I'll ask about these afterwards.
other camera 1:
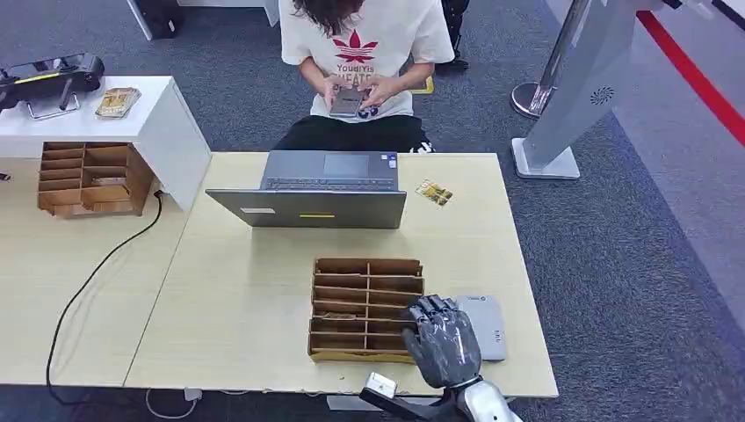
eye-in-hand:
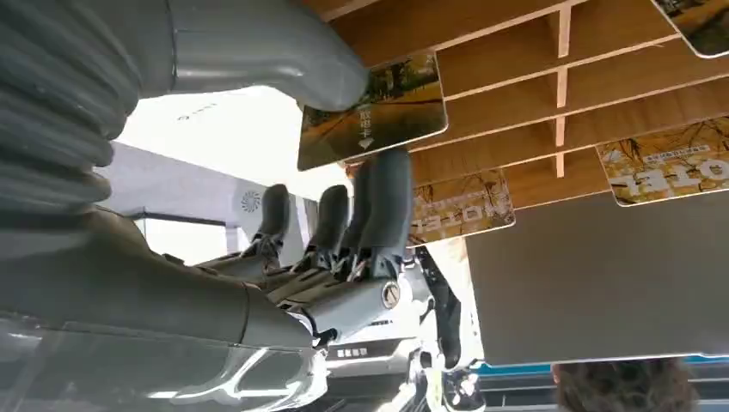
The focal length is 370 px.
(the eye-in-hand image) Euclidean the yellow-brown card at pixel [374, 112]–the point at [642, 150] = 131 millimeters.
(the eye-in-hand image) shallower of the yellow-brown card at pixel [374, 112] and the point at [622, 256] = The yellow-brown card at pixel [374, 112].
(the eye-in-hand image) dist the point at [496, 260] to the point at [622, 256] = 87 millimeters.
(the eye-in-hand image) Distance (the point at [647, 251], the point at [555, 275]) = 64 millimeters.
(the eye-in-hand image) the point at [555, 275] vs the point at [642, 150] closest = The point at [642, 150].
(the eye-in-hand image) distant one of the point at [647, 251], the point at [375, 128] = The point at [647, 251].
